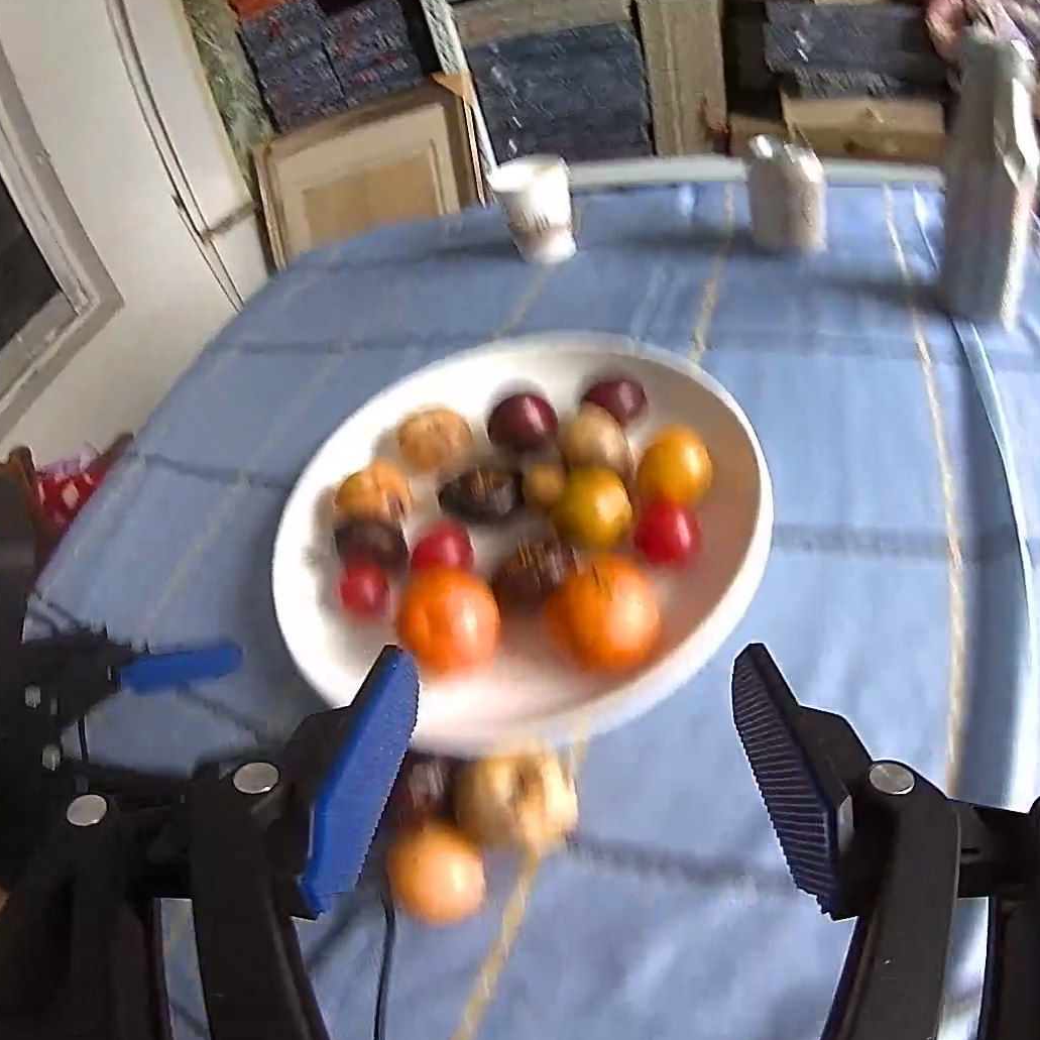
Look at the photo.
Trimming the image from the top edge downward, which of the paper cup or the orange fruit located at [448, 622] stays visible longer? The orange fruit
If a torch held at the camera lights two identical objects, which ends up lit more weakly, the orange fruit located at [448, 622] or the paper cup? The paper cup
